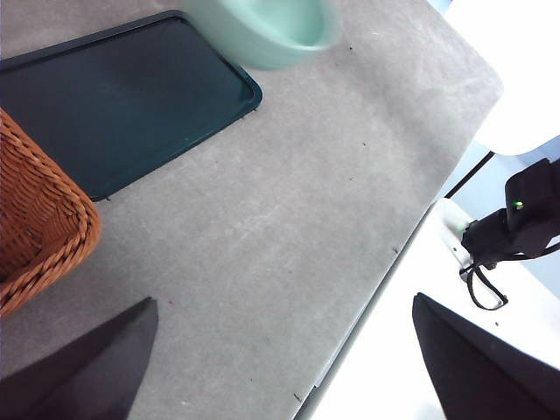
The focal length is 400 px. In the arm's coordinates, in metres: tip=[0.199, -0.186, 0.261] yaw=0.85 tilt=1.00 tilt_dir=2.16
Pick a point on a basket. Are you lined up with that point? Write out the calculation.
Basket: at (40, 220)
Where the gripper would land, going straight down: (172, 409)
Gap right in the picture: about -0.124 m
Gap up in the picture: about 0.120 m
Picture right, in the arm's axes = (cos(yaw), sin(yaw)) = (cos(0.85), sin(0.85)) = (0.660, 0.751)
Picture up, in the arm's axes = (-sin(yaw), cos(yaw)) = (-0.751, 0.660)
Move = gap right * picture right + gap up * picture up = -0.124 * (0.660, 0.751) + 0.120 * (-0.751, 0.660) = (-0.172, -0.014) m
Target = tip + move = (0.199, -0.186) + (-0.172, -0.014) = (0.027, -0.200) m
Length of the move = sqrt((-0.172)^2 + (-0.014)^2) = 0.173 m
Lined up (within 0.02 m)? 0.173 >= 0.02, so no
